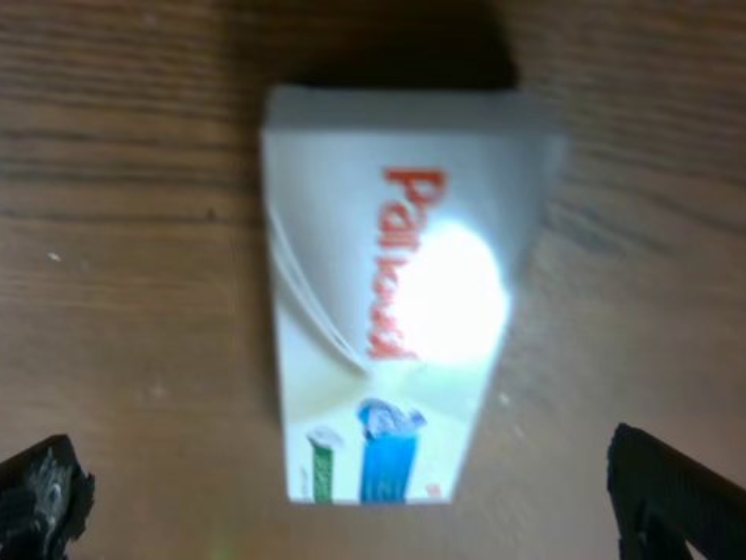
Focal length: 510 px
Find how much the white Panadol box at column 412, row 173 is above or below the end effector axis, per the wrist camera. [centimeters]
Up by 5.1cm.
Is the white Panadol box right of the gripper or left of it?
Right.
How far ahead of your fingertips is the white Panadol box, counting only the way the gripper faces? [centimeters]
1.6cm.
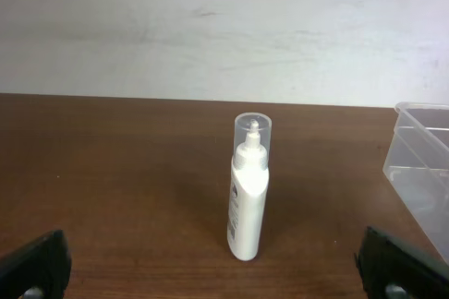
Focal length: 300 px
Is the bottle right of the gripper or left of it?
Right.
How far ahead of your fingertips is the bottle, counting only the way the gripper faces? [centimeters]
13.7cm.
